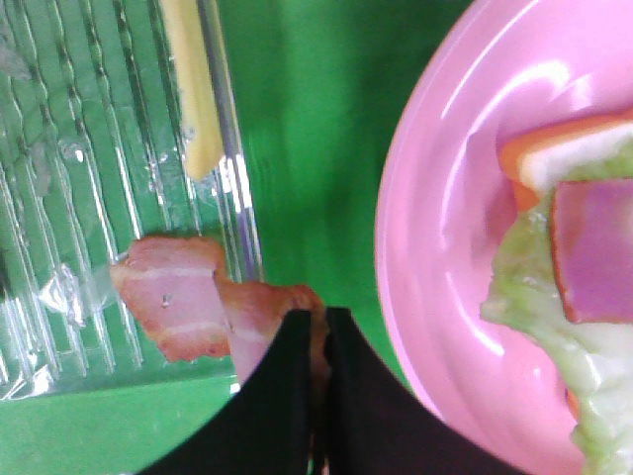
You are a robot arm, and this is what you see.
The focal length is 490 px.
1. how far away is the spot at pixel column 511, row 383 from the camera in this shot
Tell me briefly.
Approximately 17.9 cm.
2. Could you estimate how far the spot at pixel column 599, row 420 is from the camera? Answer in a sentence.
It's about 14.9 cm away.
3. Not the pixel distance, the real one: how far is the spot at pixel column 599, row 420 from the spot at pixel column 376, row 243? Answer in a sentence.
They're about 8.7 cm apart.
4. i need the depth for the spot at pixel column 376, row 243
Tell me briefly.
Roughly 14.6 cm.
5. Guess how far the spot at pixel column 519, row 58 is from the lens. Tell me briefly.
15.4 cm or so.
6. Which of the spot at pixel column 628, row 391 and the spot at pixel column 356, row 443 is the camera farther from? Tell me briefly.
Farther: the spot at pixel column 628, row 391
